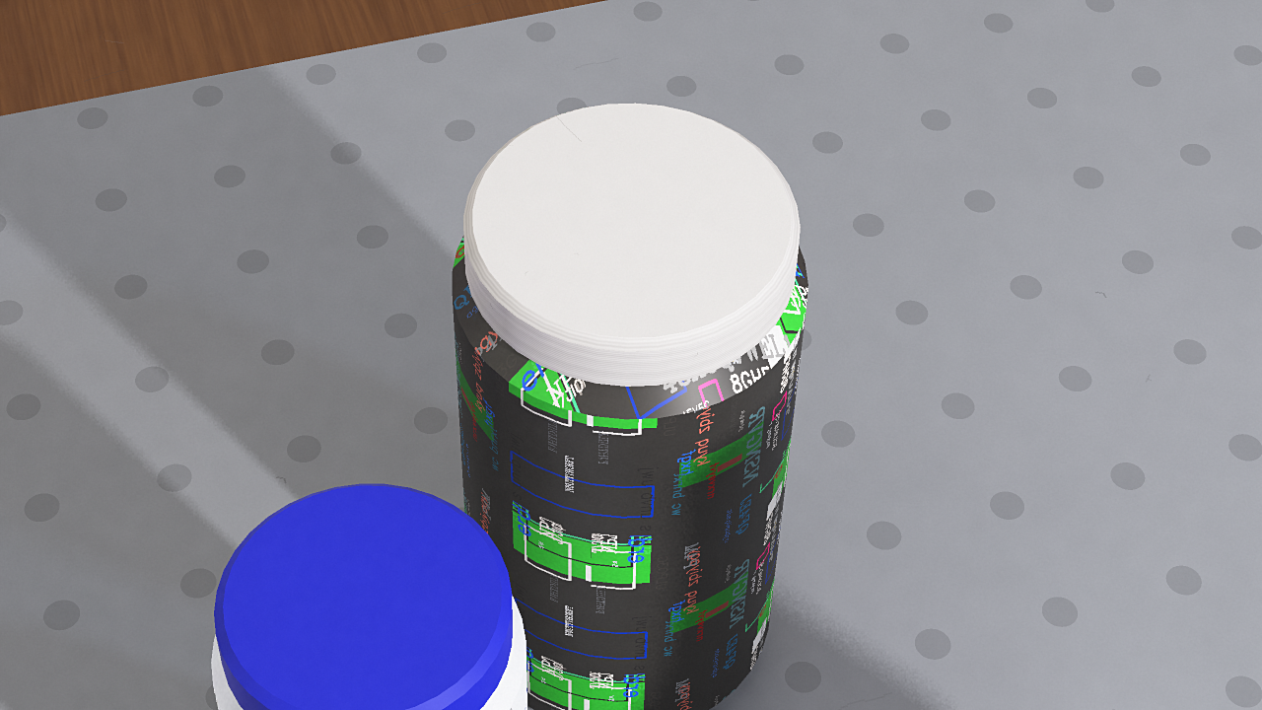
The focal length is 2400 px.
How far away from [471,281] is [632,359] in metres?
0.041

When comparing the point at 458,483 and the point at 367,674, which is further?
the point at 458,483

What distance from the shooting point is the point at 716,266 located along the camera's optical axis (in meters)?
0.492

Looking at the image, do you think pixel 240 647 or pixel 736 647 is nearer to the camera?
pixel 240 647

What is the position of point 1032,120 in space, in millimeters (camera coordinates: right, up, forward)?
(123, 72, 736)

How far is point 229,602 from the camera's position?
0.476 m

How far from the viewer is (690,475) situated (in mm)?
511

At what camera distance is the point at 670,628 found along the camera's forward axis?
55.5 centimetres

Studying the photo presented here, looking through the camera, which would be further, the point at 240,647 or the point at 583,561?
the point at 583,561

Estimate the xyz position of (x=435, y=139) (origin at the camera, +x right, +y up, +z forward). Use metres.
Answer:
(-0.059, 0.065, 0.725)

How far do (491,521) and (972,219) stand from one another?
0.225 m

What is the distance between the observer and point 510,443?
0.514m

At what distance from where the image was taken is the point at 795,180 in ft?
2.353

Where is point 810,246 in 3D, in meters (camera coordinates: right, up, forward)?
(0.053, 0.032, 0.701)

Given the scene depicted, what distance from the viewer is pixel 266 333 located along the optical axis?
0.675 m

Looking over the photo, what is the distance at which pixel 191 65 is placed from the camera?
165.1cm

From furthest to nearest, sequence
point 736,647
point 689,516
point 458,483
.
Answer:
point 458,483
point 736,647
point 689,516

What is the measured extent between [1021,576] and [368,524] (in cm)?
21.0

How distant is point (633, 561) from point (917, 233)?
0.686 ft

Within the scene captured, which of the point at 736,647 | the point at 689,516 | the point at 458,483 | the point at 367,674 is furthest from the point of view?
the point at 458,483

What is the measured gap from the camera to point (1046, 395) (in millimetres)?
667

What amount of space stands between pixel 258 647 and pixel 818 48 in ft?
1.146

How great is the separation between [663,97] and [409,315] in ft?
0.378
